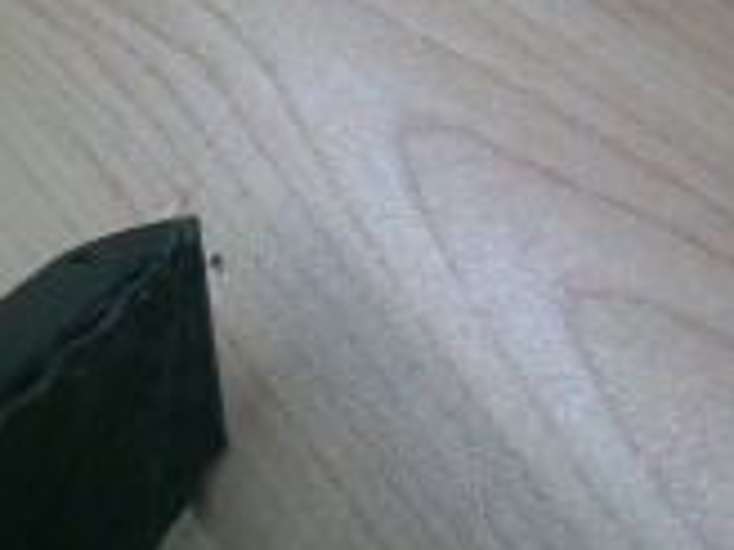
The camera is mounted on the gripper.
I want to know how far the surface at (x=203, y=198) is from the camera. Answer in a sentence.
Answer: Looking through the camera, the surface at (x=203, y=198) is about 11.6 centimeters away.
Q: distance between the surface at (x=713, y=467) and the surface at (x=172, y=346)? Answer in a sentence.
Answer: The segment joining the surface at (x=713, y=467) and the surface at (x=172, y=346) has a length of 5.2 centimeters.
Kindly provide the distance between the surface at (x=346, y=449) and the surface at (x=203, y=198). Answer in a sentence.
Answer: A string stretched from the surface at (x=346, y=449) to the surface at (x=203, y=198) would measure 3.4 centimeters.
